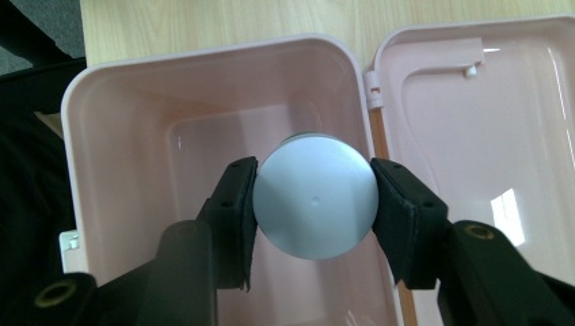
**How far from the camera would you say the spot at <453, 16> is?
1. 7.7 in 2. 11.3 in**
2.

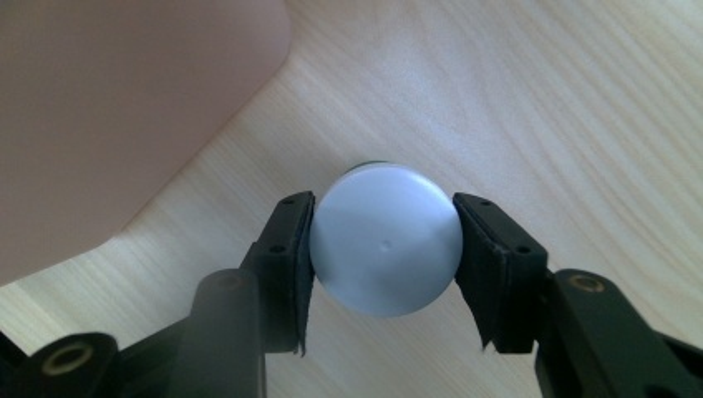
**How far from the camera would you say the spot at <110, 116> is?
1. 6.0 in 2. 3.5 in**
2.

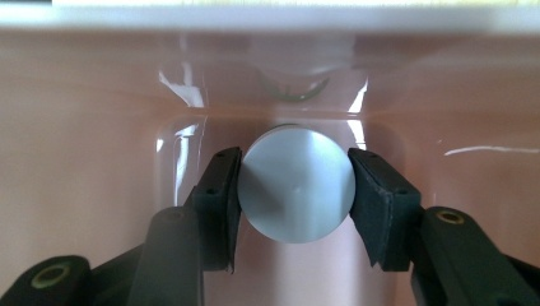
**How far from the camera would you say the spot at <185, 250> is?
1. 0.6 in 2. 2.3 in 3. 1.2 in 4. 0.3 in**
2.

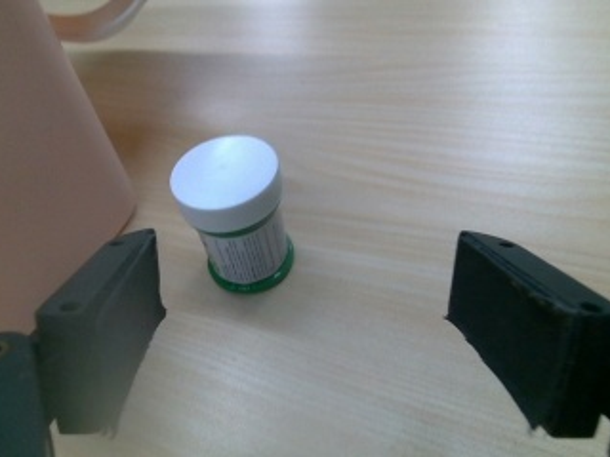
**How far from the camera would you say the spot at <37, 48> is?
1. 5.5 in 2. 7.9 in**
1.

